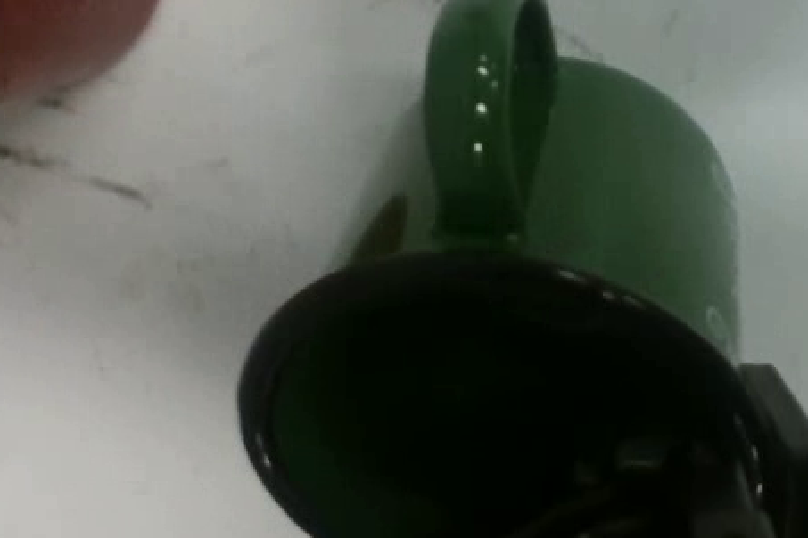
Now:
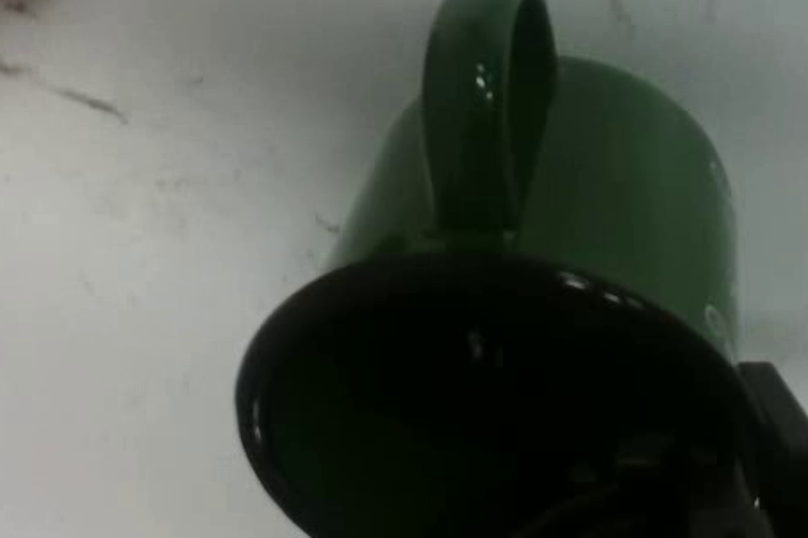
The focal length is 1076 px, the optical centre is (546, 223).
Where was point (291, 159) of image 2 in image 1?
[306, 234]
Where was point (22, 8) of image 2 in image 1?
[58, 103]
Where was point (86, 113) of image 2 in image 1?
[112, 200]
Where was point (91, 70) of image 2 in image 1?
[120, 158]
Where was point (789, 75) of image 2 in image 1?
[763, 130]
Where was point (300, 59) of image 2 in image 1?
[317, 138]
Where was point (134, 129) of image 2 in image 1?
[157, 213]
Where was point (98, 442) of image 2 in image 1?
out of view
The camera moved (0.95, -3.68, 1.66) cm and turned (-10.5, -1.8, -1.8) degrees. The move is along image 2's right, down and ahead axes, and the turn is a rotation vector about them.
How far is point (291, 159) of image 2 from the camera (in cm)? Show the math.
Match in image 1: (306, 234)
Lens distortion: small
Without the rotation = (306, 234) rotated by (10.5, 1.8, 1.8) degrees = (341, 28)
Shift in y = 28 − 159 = -131 px
Pixels from centre = 28 − 223 = -195 px
Depth = (focal length × move down − pixels from centre × move ahead) / shift = (1076 × (-3.68) − (-195) × 1.66) / (-131) = (-3959.68 − (-323.7)) / (-131) = -3635.98 / (-131) = 27.8 cm
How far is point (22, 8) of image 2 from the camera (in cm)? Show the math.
Match in image 1: (58, 103)
Lens distortion: small
Without the rotation = (58, 103) rotated by (10.5, 1.8, 1.8) degrees = (87, -115)
Shift in y = -115 − 8 = -123 px
Pixels from centre = -115 − 223 = -338 px
Depth = (focal length × move down − pixels from centre × move ahead) / shift = (1076 × (-3.68) − (-338) × 1.66) / (-123) = (-3959.68 − (-561.08)) / (-123) = -3398.6 / (-123) = 27.6 cm
